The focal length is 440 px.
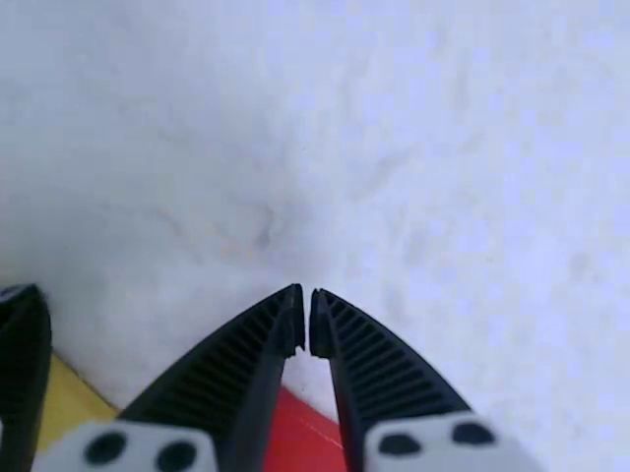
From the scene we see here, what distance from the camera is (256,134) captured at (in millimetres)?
121

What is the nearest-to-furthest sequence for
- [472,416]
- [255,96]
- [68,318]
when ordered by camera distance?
[472,416] → [255,96] → [68,318]

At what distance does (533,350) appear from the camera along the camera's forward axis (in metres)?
0.14

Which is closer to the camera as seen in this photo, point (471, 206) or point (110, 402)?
point (471, 206)

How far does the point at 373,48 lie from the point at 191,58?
0.156 ft

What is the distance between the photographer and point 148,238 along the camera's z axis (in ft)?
0.43

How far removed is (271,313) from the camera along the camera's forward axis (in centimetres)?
11.5

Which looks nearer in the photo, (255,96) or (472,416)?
(472,416)

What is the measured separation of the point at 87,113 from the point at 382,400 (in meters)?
0.11

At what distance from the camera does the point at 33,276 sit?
137 millimetres

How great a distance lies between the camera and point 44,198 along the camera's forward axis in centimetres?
12.9

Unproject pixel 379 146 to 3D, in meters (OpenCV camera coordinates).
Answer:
(0.015, -0.025, 0.121)

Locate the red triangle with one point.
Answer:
[294, 442]

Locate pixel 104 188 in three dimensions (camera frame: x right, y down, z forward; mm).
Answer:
(-63, -14, 128)

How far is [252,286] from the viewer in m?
0.14

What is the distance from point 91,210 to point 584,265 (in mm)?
143

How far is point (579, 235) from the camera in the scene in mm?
126

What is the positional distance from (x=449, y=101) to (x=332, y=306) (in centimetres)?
6.2
